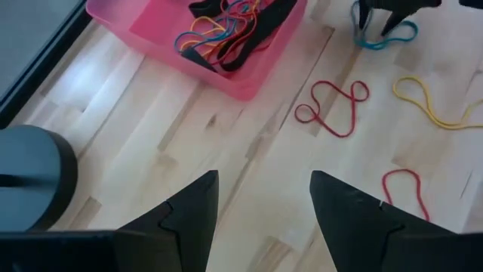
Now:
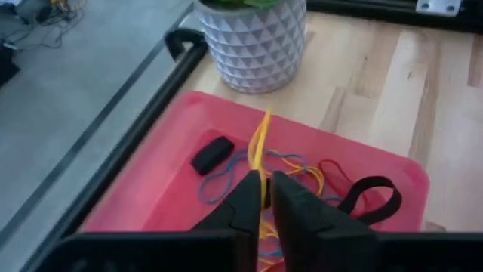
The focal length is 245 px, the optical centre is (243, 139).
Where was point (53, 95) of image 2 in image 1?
out of view
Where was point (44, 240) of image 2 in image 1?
[59, 30]
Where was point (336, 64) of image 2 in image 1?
out of view
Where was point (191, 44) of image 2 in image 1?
out of view
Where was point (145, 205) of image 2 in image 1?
[132, 12]
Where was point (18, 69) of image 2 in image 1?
out of view
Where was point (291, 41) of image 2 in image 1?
out of view
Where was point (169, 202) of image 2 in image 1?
[149, 11]
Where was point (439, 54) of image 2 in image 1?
out of view
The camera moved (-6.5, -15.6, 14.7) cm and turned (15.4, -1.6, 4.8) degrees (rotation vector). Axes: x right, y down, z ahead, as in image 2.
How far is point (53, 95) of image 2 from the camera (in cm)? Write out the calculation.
In image 1: out of view, so can't triangulate
Depth by eye: about 149.4 cm
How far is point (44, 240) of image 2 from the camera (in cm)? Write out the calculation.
In image 1: (59, 30)
Lens distortion: small
With the camera's turn undone = (59, 30) rotated by (-15.4, 1.6, -4.8) degrees = (76, 117)
Disparity in y = 117 - 240 = -123 px
Pixels from centre = 117 - 139 = -22 px
Depth = (focal length * move down - pixels from centre * move ahead) / disparity = (245 * (-15.6) - (-22) * 14.7) / (-123) = (-3822 - (-323.4)) / (-123) = -3498.6 / (-123) = 28.4 cm
